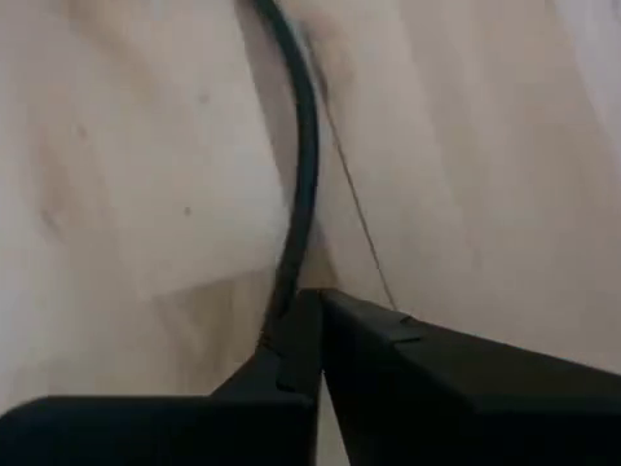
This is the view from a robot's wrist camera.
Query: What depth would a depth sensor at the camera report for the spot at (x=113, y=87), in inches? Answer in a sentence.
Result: The camera is separated from the spot at (x=113, y=87) by 4.3 inches.
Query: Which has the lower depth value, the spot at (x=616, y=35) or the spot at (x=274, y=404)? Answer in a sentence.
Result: Between the spot at (x=274, y=404) and the spot at (x=616, y=35), the nearer to the camera turns out to be the spot at (x=274, y=404).
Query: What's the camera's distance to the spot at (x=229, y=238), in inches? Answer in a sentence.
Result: In this image, the depth of the spot at (x=229, y=238) is roughly 4.2 inches.
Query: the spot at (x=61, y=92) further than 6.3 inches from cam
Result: no
